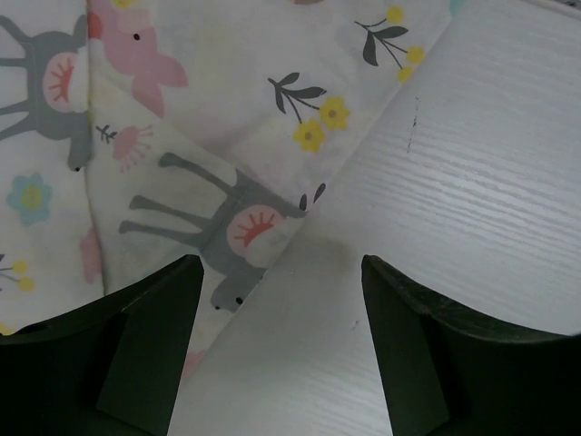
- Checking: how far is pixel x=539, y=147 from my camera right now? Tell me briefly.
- The depth of pixel x=539, y=147 is 0.151 m.
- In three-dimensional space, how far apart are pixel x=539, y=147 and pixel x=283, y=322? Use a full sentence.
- Taking depth into account, pixel x=539, y=147 and pixel x=283, y=322 are 0.137 m apart.
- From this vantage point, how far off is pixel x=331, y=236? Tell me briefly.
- Pixel x=331, y=236 lies at roughly 0.163 m from the camera.
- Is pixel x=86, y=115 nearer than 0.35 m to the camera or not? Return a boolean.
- True
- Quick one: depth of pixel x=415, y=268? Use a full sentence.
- From where the picture was taken, pixel x=415, y=268 is about 0.161 m away.
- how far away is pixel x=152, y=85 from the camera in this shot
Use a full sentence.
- From where the picture was taken, pixel x=152, y=85 is about 0.166 m away.
